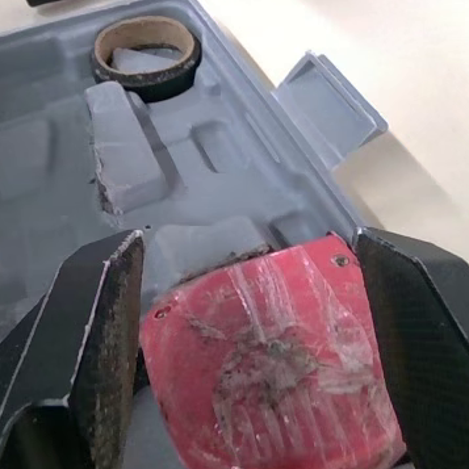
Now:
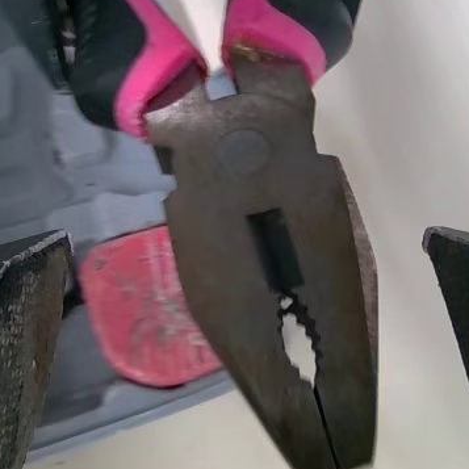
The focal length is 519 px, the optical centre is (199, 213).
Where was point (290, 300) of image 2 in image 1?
on the gripper
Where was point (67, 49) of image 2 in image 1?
on the gripper
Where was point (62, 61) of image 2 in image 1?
on the gripper
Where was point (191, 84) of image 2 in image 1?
moved
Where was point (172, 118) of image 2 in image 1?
moved
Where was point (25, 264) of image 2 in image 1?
on the gripper
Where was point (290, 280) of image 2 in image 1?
moved
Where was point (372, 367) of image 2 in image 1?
on the gripper
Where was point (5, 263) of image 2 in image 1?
on the gripper
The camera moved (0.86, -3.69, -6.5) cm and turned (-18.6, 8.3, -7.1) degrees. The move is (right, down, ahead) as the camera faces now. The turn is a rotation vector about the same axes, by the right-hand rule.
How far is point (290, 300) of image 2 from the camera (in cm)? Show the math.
In image 1: it moves with the camera, so can't triangulate
Estimated depth ≈ 8.6 cm
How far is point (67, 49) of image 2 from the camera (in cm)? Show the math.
In image 1: it moves with the camera, so can't triangulate
Estimated depth ≈ 9.6 cm
